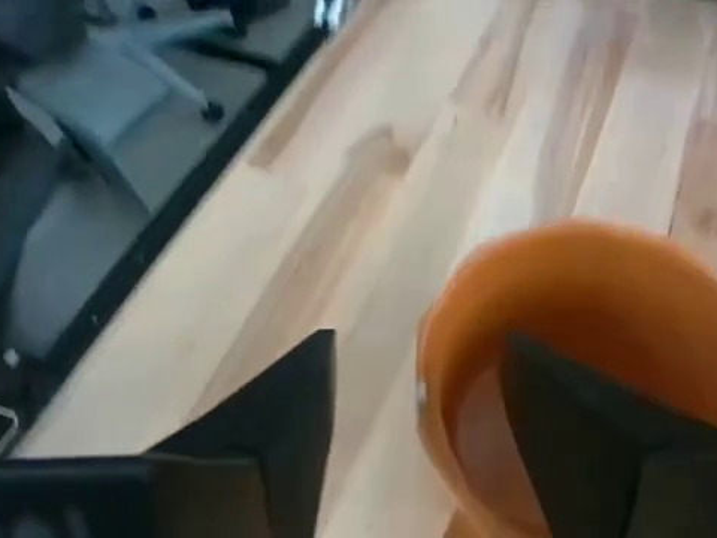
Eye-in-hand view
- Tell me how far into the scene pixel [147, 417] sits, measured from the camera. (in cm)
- 21.9 cm
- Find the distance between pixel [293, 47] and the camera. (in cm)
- 33.3 cm
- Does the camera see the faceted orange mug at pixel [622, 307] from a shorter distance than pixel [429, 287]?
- yep
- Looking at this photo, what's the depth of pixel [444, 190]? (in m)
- 0.259 m
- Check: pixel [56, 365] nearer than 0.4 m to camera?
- yep
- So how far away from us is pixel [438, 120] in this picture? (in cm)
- 28.4 cm
